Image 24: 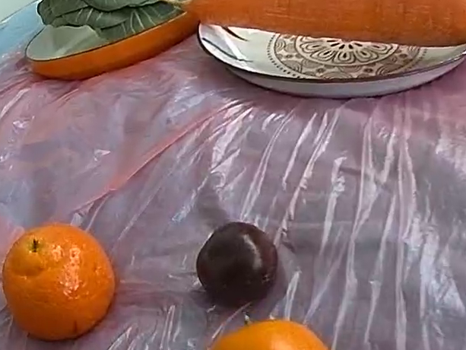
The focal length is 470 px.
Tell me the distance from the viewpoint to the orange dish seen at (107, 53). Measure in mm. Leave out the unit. 295
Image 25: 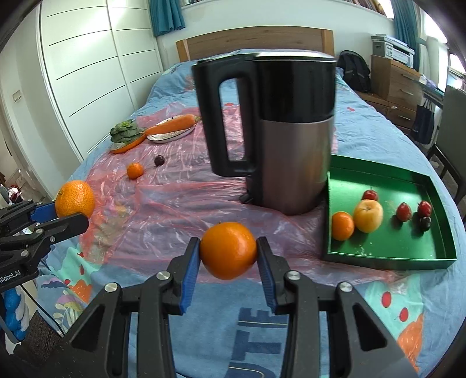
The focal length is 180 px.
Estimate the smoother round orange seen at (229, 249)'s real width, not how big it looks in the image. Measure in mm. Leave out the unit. 37
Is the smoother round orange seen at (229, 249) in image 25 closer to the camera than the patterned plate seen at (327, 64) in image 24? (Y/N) Y
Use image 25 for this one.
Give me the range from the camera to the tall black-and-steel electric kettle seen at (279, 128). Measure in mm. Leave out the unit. 188
